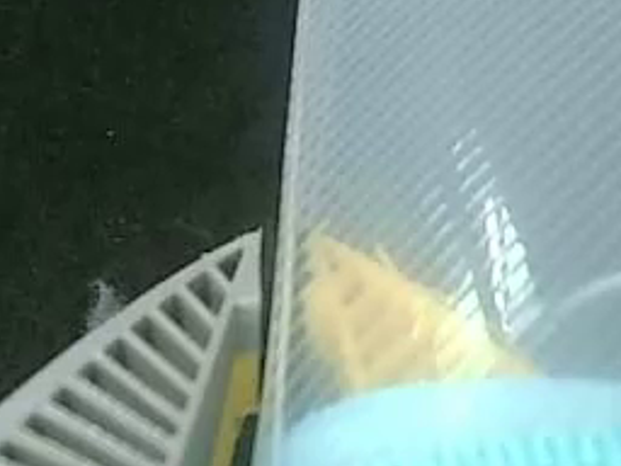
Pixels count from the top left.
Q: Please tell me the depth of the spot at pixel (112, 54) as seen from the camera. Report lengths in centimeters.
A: Approx. 21.7 cm.
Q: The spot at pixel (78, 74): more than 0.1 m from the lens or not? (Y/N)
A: Y.
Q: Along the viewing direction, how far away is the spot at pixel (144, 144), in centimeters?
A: Approx. 21.5 cm.
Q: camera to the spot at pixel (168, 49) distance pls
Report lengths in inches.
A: Approx. 8.5 in.
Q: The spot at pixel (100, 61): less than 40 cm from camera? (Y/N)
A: Y.
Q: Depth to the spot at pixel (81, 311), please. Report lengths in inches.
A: Approx. 8.3 in.
